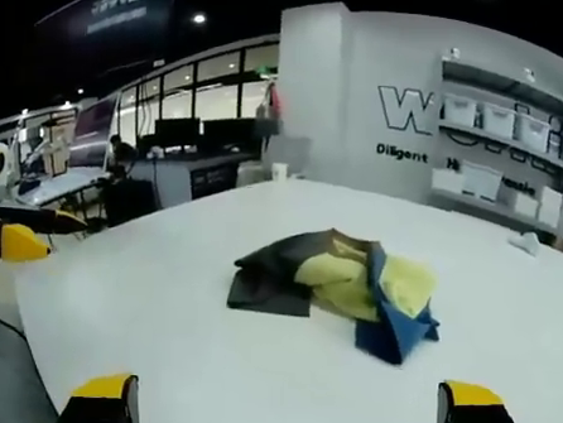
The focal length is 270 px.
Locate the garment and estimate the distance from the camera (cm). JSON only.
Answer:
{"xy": [337, 291], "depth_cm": 32.7}

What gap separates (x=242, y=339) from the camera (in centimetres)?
27.3

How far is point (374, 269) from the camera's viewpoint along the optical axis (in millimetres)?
304

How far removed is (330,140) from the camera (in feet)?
8.78

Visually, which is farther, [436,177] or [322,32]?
[322,32]

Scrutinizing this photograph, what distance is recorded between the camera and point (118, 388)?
6.8 centimetres

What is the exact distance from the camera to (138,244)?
50.7cm

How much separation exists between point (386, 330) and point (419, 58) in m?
2.91

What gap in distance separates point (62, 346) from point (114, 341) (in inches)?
3.08

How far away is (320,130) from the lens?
268.5cm

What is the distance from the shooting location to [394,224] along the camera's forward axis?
0.71 meters

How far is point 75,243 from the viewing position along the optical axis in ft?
1.64

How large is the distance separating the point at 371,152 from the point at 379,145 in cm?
10.8

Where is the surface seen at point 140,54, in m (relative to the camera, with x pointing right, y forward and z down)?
(-2.654, 4.031, -3.197)

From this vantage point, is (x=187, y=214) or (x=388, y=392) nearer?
(x=388, y=392)

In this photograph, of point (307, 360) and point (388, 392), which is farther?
point (307, 360)

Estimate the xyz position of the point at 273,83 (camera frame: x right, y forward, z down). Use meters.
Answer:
(-0.088, 2.698, -1.410)

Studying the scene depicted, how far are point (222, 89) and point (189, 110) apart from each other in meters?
0.83
